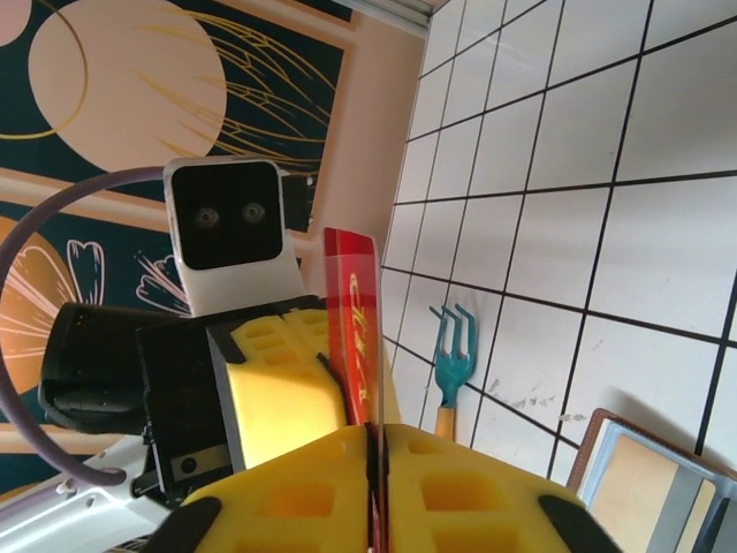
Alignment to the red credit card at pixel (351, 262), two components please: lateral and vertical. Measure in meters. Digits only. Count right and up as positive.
(-0.006, 0.031)
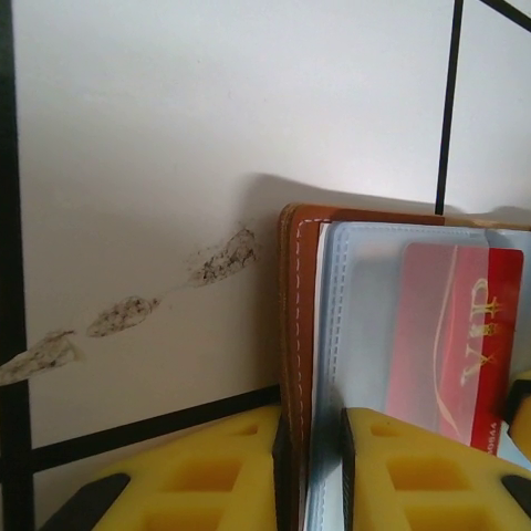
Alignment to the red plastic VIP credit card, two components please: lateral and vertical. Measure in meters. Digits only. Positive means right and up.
(0.037, 0.016)
